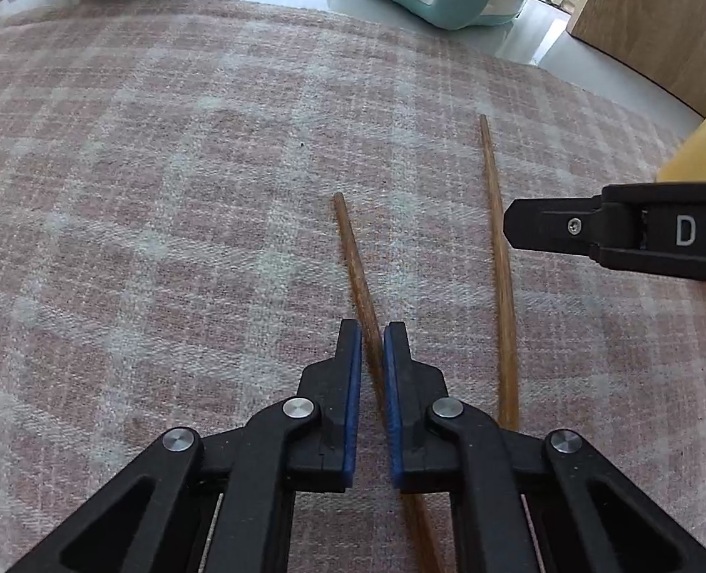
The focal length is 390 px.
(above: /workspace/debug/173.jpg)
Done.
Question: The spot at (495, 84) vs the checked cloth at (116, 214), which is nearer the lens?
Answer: the checked cloth at (116, 214)

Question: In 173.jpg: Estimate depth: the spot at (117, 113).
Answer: 5.8 inches

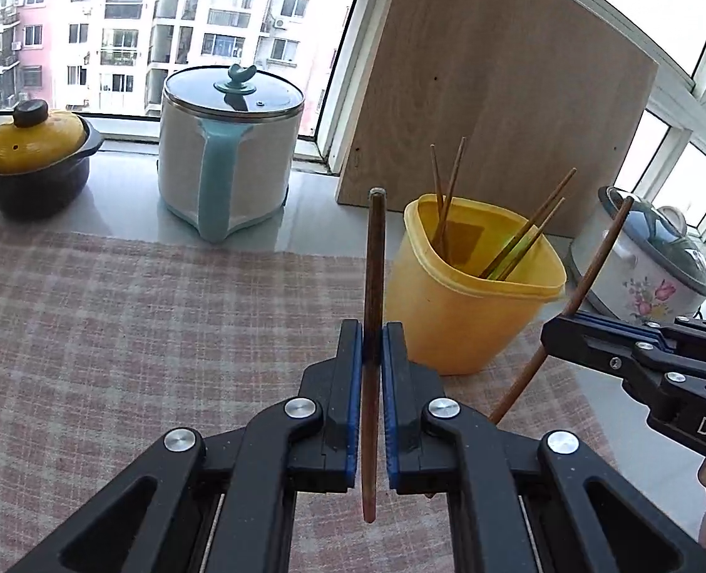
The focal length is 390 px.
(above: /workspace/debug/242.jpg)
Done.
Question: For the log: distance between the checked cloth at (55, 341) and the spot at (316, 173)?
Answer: 17.4 inches

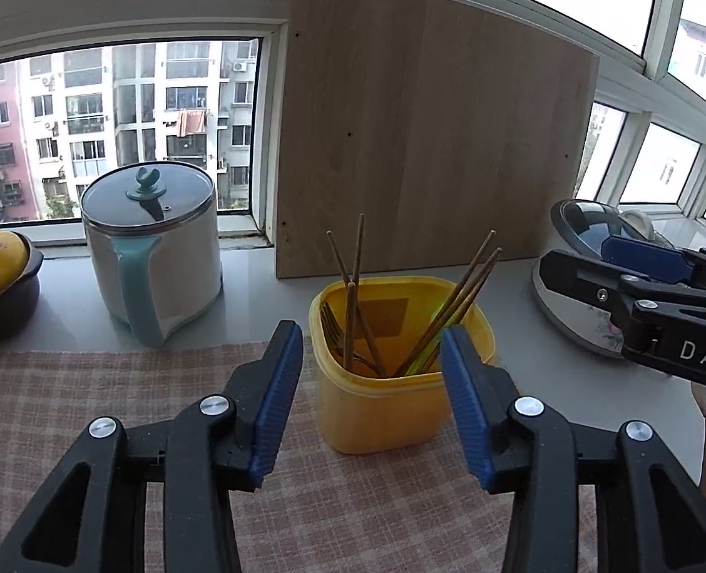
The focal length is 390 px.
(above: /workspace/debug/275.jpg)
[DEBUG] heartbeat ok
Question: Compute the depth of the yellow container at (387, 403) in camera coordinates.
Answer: 10.8 inches

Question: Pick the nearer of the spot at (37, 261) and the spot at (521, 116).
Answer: the spot at (37, 261)

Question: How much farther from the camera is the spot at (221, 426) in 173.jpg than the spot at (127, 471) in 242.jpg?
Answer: 2.1 inches

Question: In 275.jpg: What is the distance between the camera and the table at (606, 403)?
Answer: 16.7 inches

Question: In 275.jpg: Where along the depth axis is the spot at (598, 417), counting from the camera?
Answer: 16.0 inches

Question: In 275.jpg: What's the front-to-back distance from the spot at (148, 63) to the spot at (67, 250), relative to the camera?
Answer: 3.0 inches

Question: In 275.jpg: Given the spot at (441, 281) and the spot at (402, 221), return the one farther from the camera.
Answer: the spot at (402, 221)

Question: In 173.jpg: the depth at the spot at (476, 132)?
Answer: 7.4 inches

